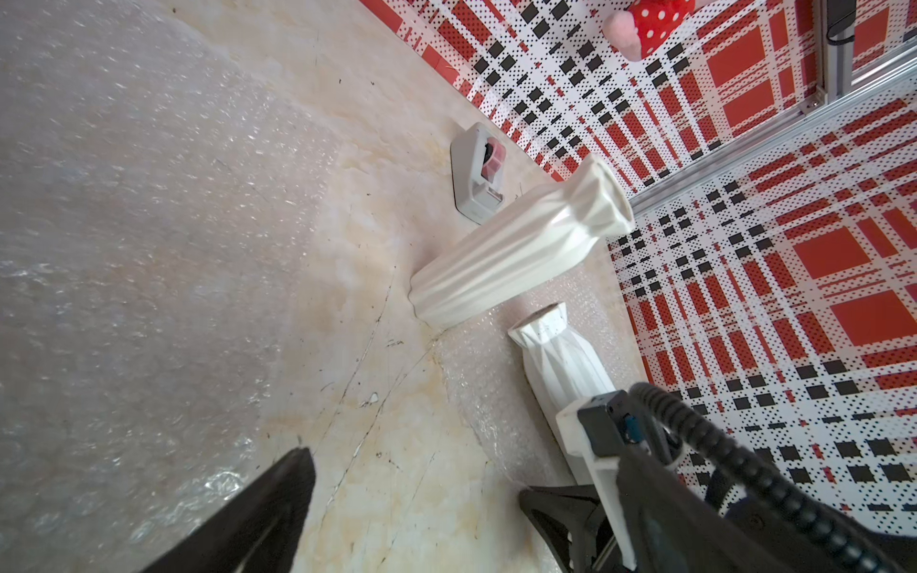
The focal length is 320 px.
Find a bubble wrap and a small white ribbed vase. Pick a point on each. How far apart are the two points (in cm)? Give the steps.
Bubble wrap: at (164, 172), depth ≈ 19.4 cm
Small white ribbed vase: at (565, 371), depth ≈ 33.0 cm
Gap across the image ≈ 32.0 cm
Depth gap = 33.0 - 19.4 = 13.6 cm
Distance = √(gap across the image² + depth gap²) = √(32.0² + 13.6²) = 34.8 cm
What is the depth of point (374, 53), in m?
0.396
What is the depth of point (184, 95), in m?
0.219
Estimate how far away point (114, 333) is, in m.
0.155
